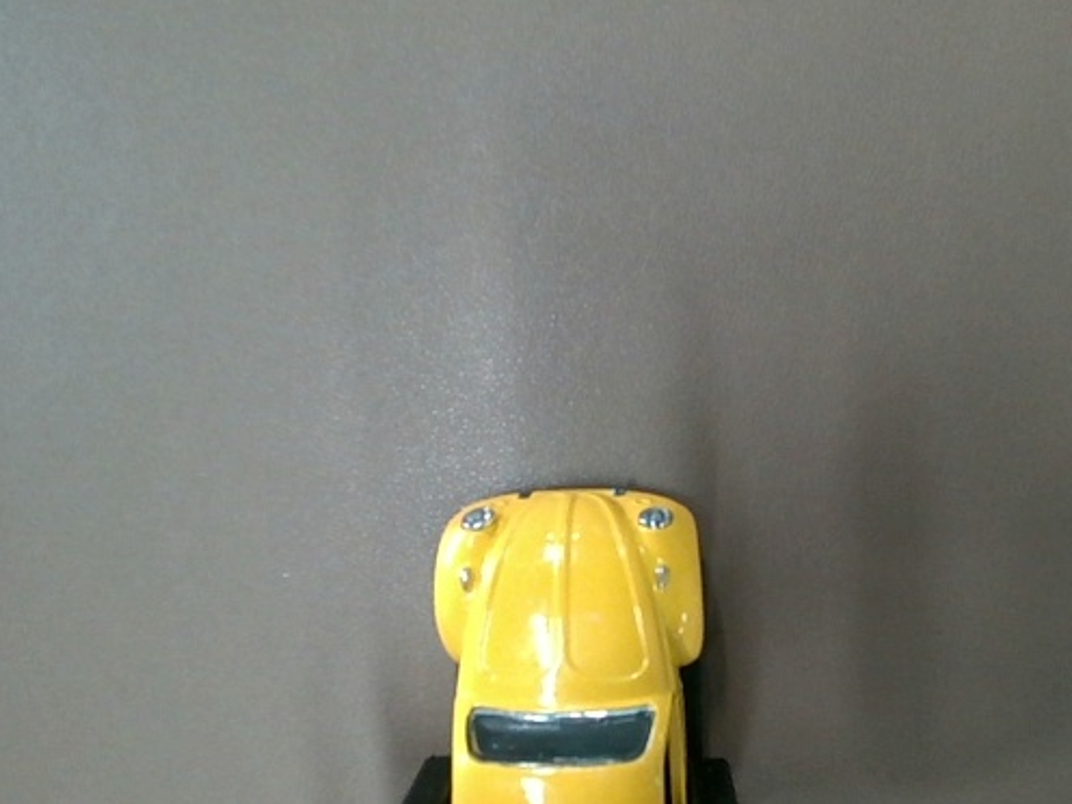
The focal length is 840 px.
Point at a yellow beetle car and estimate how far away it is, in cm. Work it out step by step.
Position in the image: (565, 586)
Edges: (452, 742), (684, 742)
Size in the image = 684 - 452 = 232 px
Real size ≈ 3.7 cm
Depth = focal length * real size / size in the image = 840 * 3.7 / 232 = 13.4 cm
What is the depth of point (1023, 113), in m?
0.152
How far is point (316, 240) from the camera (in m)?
0.163
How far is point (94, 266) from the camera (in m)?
0.167
